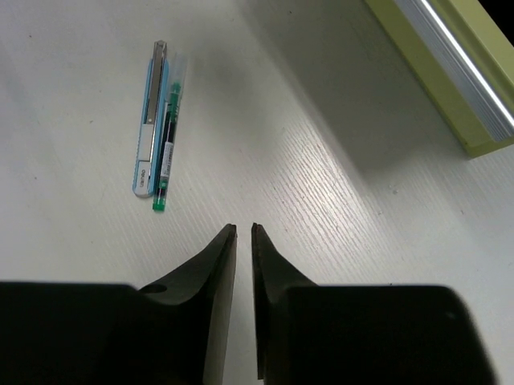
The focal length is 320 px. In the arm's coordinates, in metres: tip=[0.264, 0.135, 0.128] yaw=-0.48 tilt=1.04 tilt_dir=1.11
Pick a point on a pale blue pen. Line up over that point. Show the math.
Pale blue pen: pixel (148, 120)
Going straight down, the gripper lands at: (252, 238)
Gap right in the picture ≈ -0.093 m
Gap up in the picture ≈ 0.100 m
Picture right, in the arm's axes = (cos(yaw), sin(yaw)) = (cos(-0.48), sin(-0.48)) = (0.887, -0.462)
Picture up, in the arm's axes = (-sin(yaw), cos(yaw)) = (0.462, 0.887)
Move = gap right × picture right + gap up × picture up = -0.093 × (0.887, -0.462) + 0.100 × (0.462, 0.887) = (-0.036, 0.132) m
New position = tip + move = (0.264, 0.135) + (-0.036, 0.132) = (0.228, 0.267) m
Length of the move = √((-0.036)² + 0.132²) = 0.137 m
Lined up before moving (within 0.02 m)? 0.137 ≥ 0.02, so no
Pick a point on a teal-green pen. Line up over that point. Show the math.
Teal-green pen: pixel (166, 136)
Going straight down, the gripper lands at: (252, 238)
Gap right in the picture ≈ -0.075 m
Gap up in the picture ≈ 0.086 m
Picture right, in the arm's axes = (cos(yaw), sin(yaw)) = (cos(-0.48), sin(-0.48)) = (0.887, -0.462)
Picture up, in the arm's axes = (-sin(yaw), cos(yaw)) = (0.462, 0.887)
Move = gap right × picture right + gap up × picture up = -0.075 × (0.887, -0.462) + 0.086 × (0.462, 0.887) = (-0.027, 0.111) m
New position = tip + move = (0.264, 0.135) + (-0.027, 0.111) = (0.237, 0.246) m
Length of the move = √((-0.027)² + 0.111²) = 0.114 m
Lined up before moving (within 0.02 m)? 0.114 ≥ 0.02, so no
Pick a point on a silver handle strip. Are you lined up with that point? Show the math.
Silver handle strip: pixel (458, 64)
Going straight down, the gripper lands at: (252, 238)
Gap right in the picture ≈ 0.096 m
Gap up in the picture ≈ 0.075 m
Picture right, in the arm's axes = (cos(yaw), sin(yaw)) = (cos(-0.48), sin(-0.48)) = (0.887, -0.462)
Picture up, in the arm's axes = (-sin(yaw), cos(yaw)) = (0.462, 0.887)
Move = gap right × picture right + gap up × picture up = 0.096 × (0.887, -0.462) + 0.075 × (0.462, 0.887) = (0.120, 0.022) m
New position = tip + move = (0.264, 0.135) + (0.120, 0.022) = (0.384, 0.157) m
Length of the move = √(0.120² + 0.022²) = 0.122 m
Lined up (within 0.02 m)? 0.122 ≥ 0.02, so no
